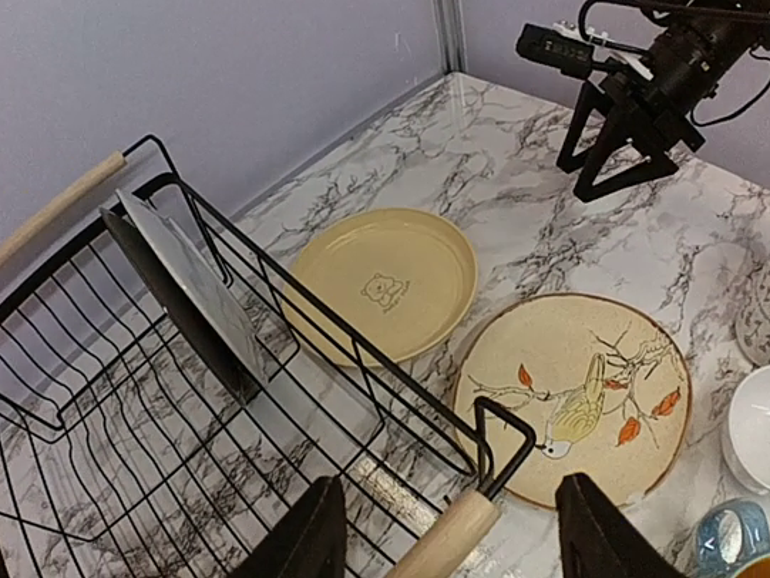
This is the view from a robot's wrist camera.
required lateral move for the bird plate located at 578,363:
right
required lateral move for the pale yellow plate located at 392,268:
left
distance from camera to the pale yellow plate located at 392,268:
504 millimetres
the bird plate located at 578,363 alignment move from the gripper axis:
right by 111 millimetres, then down by 165 millimetres
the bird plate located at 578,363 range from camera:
397 millimetres
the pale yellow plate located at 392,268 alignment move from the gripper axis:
left by 61 millimetres, then down by 136 millimetres
